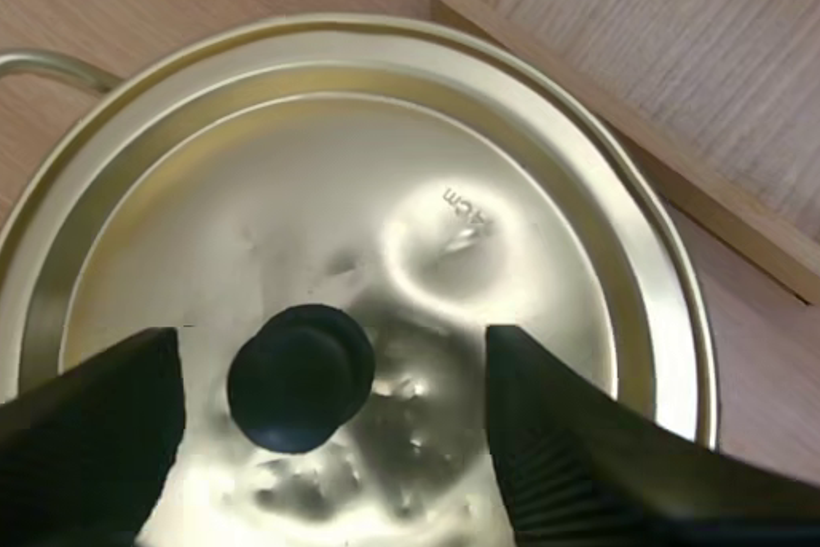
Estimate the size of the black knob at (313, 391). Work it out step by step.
Actual size ≈ 2.5 cm
Endpoints: (255, 333), (345, 423)
Size in pixels = √((345 - 255)² + (423 - 333)²) = 127 px
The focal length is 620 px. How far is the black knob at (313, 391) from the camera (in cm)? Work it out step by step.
Depth = focal length × actual size / size in pixels = 620 × 2.5 / 127 = 12.2 cm
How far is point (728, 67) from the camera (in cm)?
20.7
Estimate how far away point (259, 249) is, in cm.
14.6
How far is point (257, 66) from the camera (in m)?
0.152
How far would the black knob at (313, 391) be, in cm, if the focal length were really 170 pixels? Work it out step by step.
Depth = focal length × actual size / size in pixels = 170 × 2.5 / 127 = 3.3 cm
